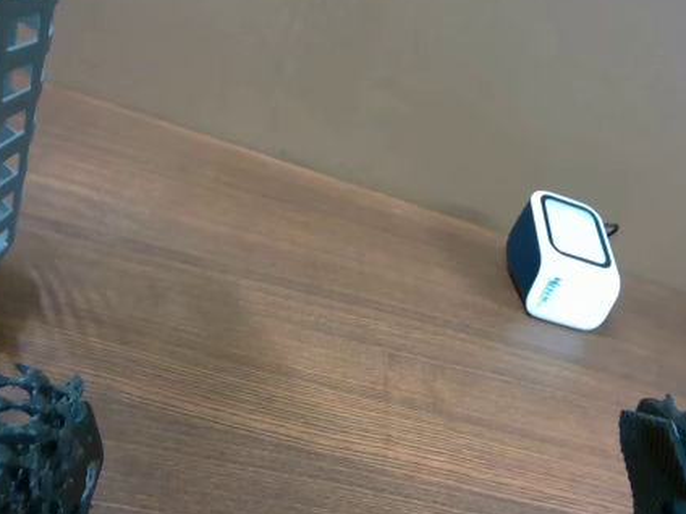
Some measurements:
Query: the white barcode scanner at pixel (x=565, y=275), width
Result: 114 millimetres
